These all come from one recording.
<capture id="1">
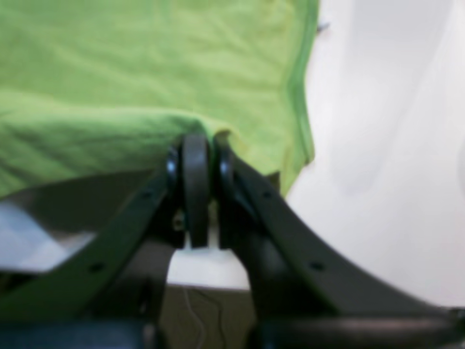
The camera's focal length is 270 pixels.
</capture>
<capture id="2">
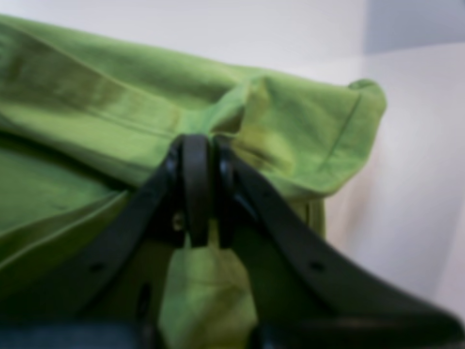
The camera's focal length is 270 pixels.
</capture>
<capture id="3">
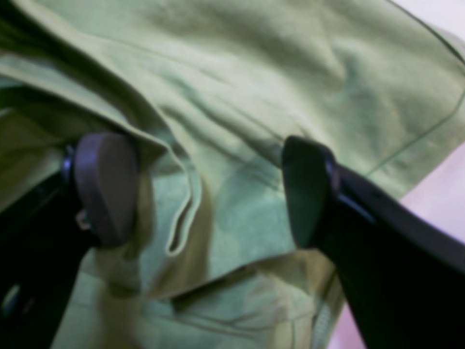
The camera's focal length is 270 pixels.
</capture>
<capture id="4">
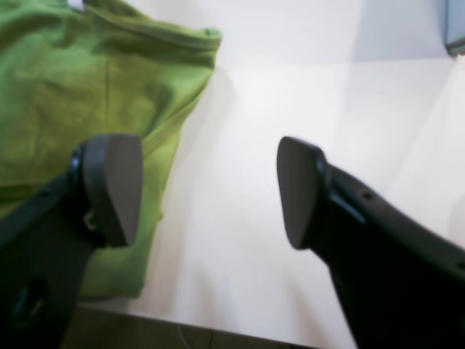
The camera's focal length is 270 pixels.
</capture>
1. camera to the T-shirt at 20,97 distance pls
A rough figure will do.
approximately 0.17 m
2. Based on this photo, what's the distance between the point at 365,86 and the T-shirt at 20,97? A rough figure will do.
approximately 0.33 m
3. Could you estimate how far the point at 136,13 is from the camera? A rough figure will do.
approximately 0.21 m
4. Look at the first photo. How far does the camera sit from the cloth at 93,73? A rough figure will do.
approximately 0.17 m
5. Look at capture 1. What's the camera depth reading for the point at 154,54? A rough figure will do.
approximately 0.19 m
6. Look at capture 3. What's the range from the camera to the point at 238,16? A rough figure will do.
approximately 0.11 m
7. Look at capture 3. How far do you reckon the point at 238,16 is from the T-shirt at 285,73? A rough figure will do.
approximately 0.03 m
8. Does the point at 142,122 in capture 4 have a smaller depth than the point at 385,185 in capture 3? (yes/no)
no
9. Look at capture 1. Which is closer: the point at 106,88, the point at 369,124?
the point at 106,88
